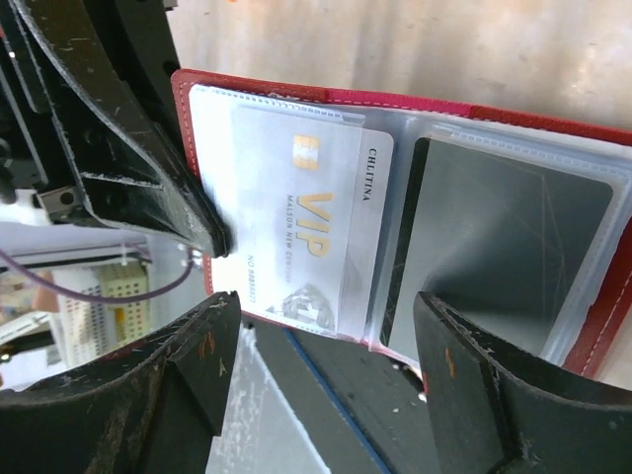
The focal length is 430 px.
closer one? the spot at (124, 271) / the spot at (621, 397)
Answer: the spot at (621, 397)
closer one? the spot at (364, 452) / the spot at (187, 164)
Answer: the spot at (187, 164)
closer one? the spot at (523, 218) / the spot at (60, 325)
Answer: the spot at (523, 218)
